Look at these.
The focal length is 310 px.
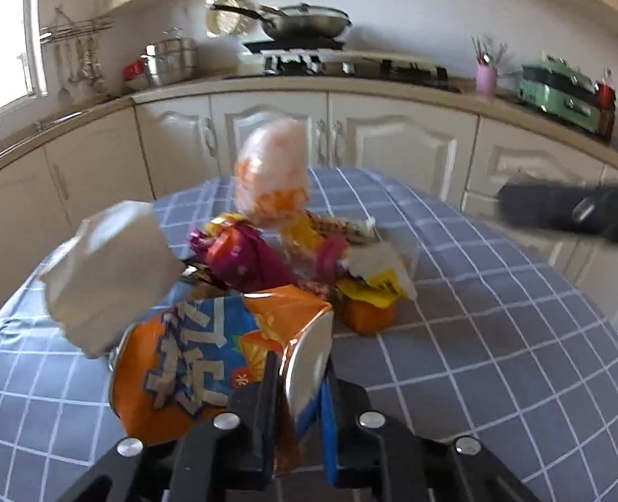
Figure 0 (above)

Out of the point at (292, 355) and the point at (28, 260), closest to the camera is the point at (292, 355).
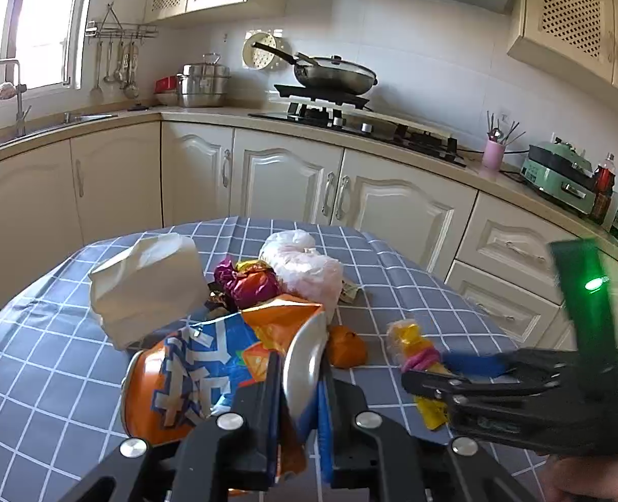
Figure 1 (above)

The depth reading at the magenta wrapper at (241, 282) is 23.7 centimetres.
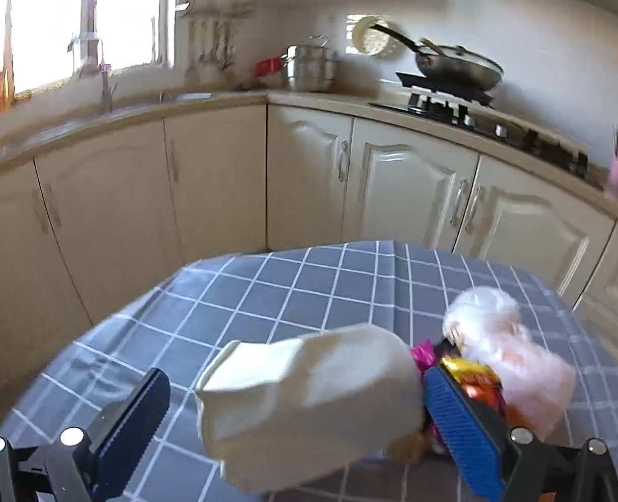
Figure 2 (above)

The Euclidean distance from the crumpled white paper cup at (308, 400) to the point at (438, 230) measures 86.8 centimetres.
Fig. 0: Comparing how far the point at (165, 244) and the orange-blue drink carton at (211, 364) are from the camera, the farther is the point at (165, 244).
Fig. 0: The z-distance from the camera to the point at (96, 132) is 91.1 centimetres.
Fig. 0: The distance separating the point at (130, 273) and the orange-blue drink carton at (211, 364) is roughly 7.1 centimetres.
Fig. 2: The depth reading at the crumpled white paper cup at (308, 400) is 10.2 centimetres.
